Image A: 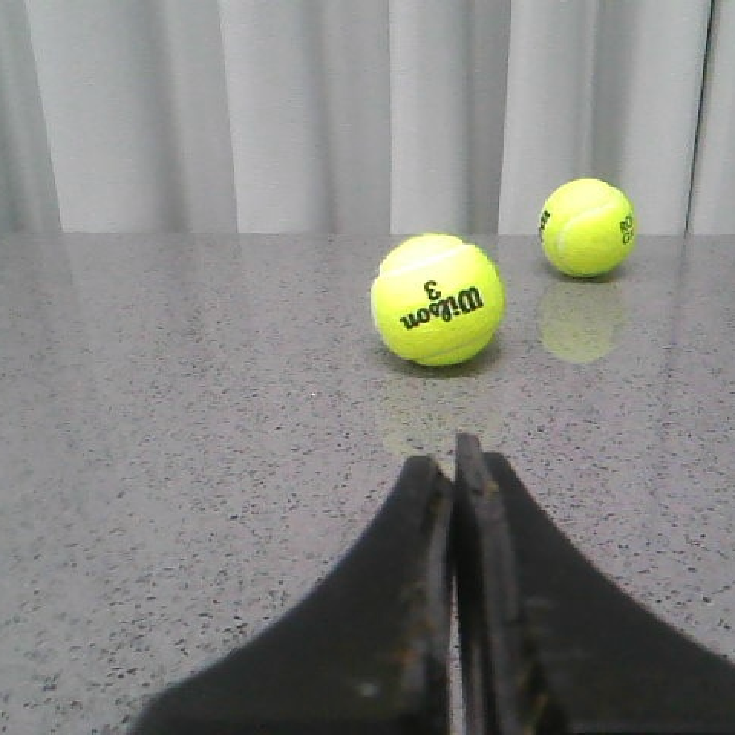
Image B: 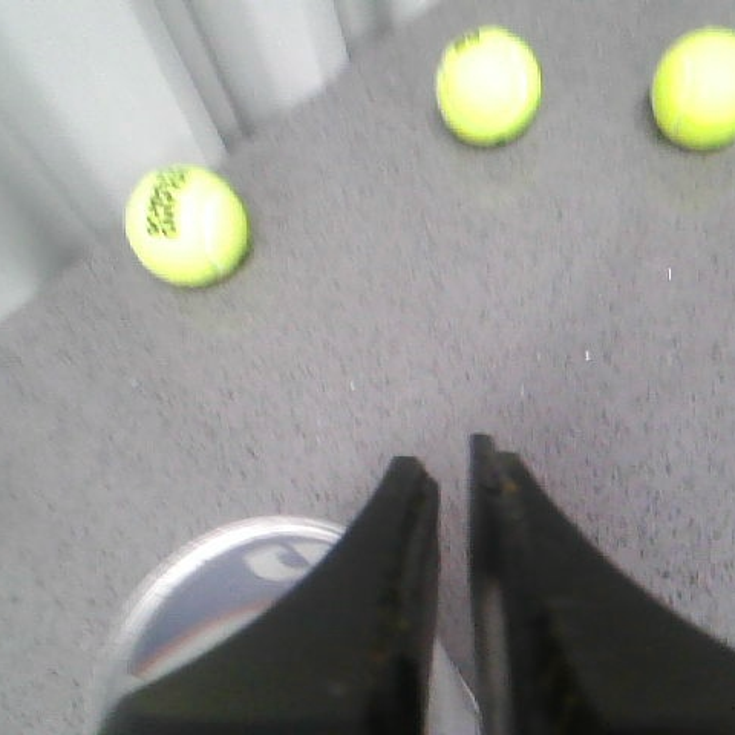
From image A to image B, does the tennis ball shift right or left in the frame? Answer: left
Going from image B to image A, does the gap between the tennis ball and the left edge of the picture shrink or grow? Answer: grow
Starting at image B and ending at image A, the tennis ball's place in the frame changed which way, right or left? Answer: right
